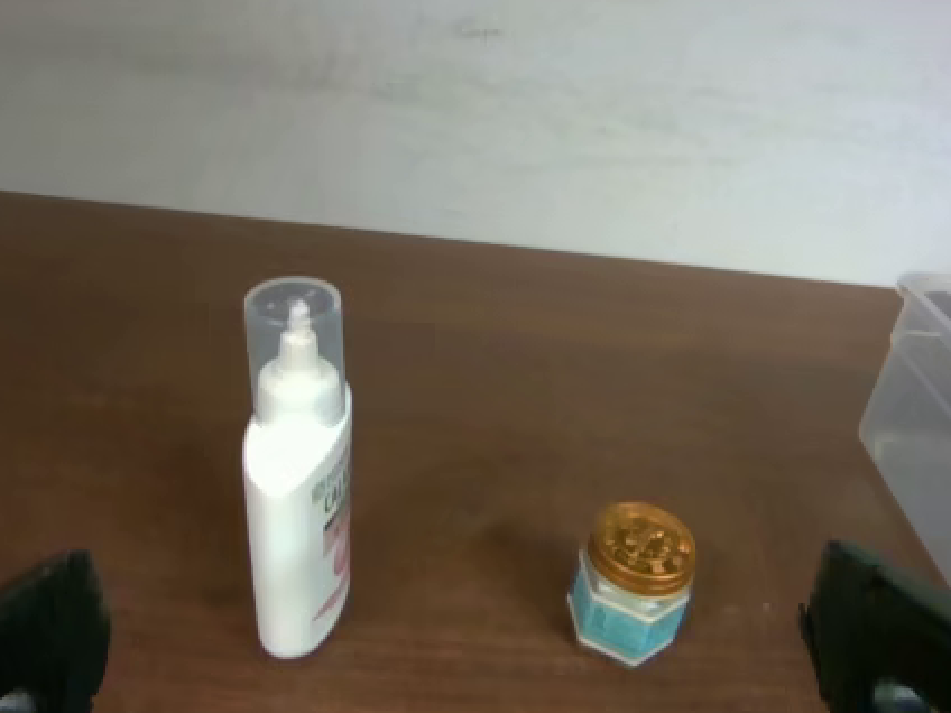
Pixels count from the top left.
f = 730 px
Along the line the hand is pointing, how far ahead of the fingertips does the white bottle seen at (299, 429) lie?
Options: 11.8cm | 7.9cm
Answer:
11.8cm
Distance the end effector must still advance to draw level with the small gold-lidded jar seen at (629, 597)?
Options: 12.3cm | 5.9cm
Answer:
12.3cm
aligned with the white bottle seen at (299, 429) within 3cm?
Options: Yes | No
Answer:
No
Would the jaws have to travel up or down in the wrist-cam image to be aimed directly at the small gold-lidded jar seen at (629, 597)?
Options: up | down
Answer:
down
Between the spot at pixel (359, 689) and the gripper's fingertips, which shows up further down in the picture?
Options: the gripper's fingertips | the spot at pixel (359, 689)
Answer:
the spot at pixel (359, 689)
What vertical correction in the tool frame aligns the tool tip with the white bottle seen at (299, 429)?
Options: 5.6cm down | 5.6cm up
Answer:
5.6cm down
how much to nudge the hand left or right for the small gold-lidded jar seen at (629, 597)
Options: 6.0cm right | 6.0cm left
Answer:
6.0cm right
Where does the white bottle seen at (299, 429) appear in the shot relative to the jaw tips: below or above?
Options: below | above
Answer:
above
